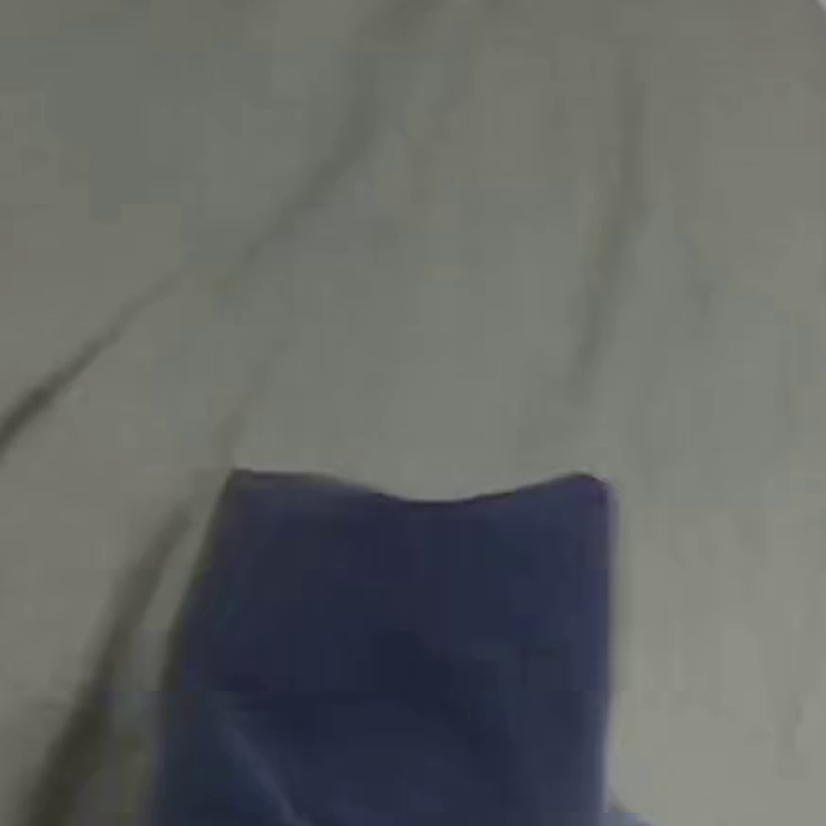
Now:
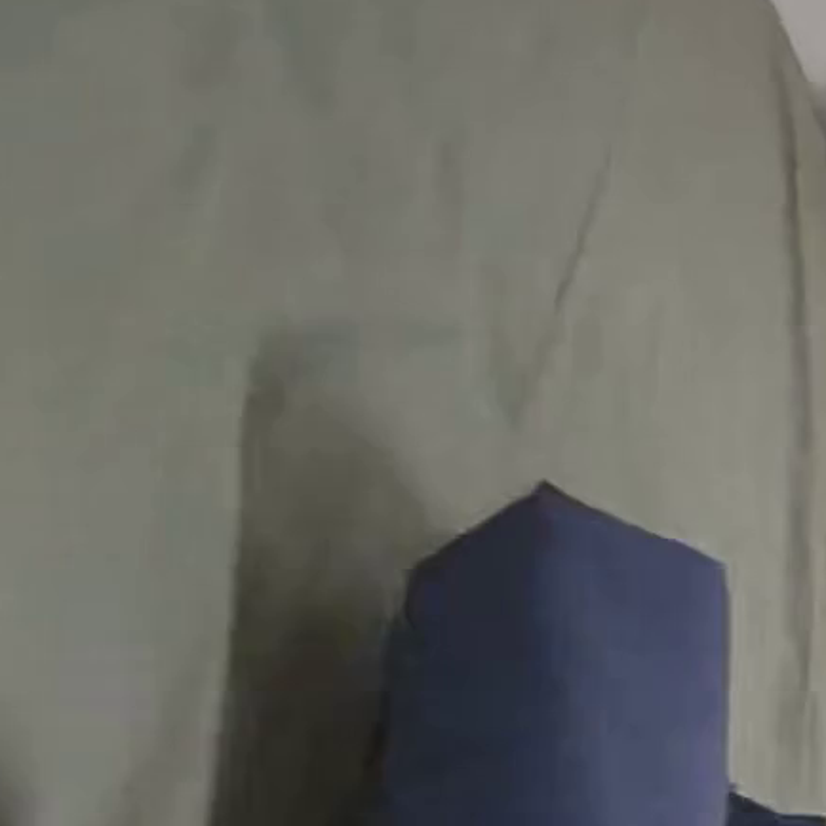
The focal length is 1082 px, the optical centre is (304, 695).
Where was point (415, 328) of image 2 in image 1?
[713, 670]
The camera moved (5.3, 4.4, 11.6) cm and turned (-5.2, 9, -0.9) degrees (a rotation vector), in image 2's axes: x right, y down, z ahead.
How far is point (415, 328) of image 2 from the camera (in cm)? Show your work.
Match in image 1: (713, 670)
Lens distortion: too large to triangulate
Depth by eye ≈ 23.1 cm
